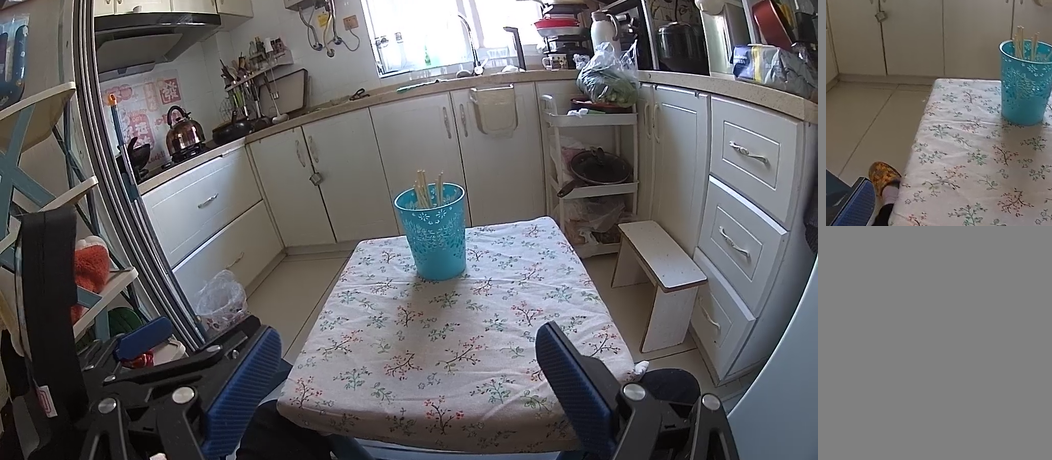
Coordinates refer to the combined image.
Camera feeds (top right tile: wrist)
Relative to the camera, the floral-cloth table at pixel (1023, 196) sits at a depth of 0.39m.
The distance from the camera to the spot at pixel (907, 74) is 1.55m.
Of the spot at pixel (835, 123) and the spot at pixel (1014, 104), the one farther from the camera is the spot at pixel (835, 123).
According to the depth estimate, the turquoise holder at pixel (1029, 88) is 0.49m from the camera.
